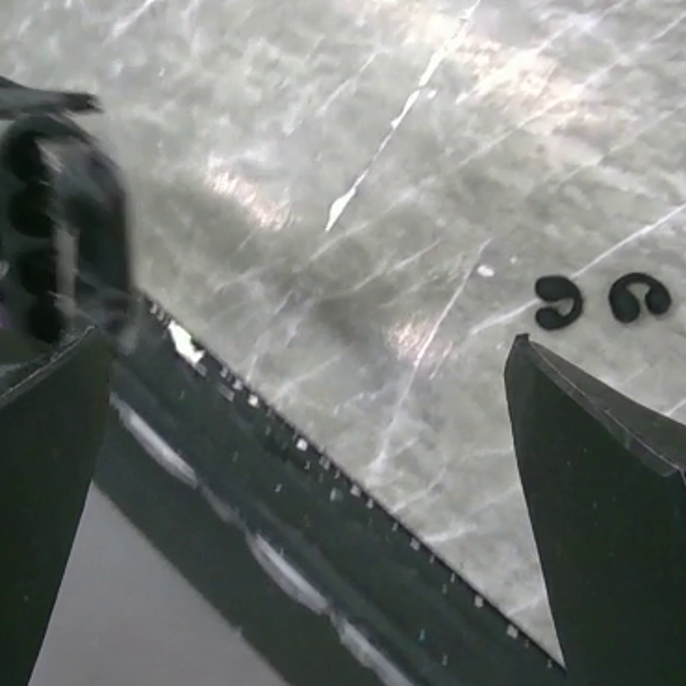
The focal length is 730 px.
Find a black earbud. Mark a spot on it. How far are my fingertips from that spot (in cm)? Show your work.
Where the fingertips would meet: pixel (304, 355), depth ≈ 14.9 cm
Black earbud: pixel (553, 288), depth ≈ 35.1 cm
Forward = object depth − fingertip depth = 35.1 − 14.9 = 20.2 cm
Right of the fingertips ≈ 11.3 cm
Down from the fingertips ≈ -0.7 cm
Distance = √(forward² + right² + down²) = √(20.2² + 11.3² + (-0.7)²) = 23.2 cm
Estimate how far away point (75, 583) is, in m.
0.466
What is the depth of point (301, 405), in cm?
41.0
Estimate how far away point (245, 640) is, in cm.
41.4
